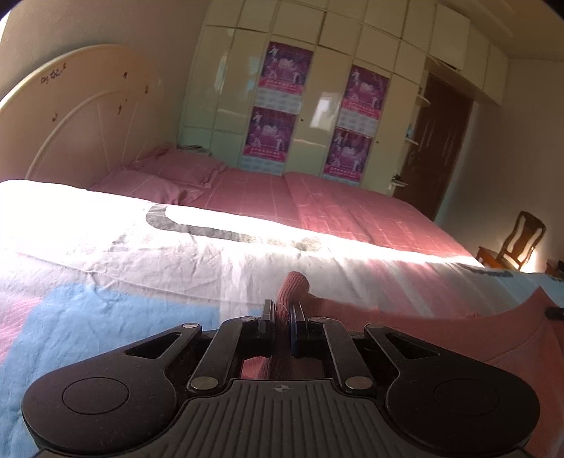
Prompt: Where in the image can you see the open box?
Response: I can't spot any open box.

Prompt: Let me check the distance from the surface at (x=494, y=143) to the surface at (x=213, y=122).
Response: 3.09 m

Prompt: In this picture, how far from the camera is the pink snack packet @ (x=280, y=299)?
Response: This photo doesn't show any pink snack packet.

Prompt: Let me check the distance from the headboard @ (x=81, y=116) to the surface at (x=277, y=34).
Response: 1.76 m

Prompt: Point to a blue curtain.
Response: I don't see the blue curtain anywhere in the frame.

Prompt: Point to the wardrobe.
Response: (x=317, y=106)

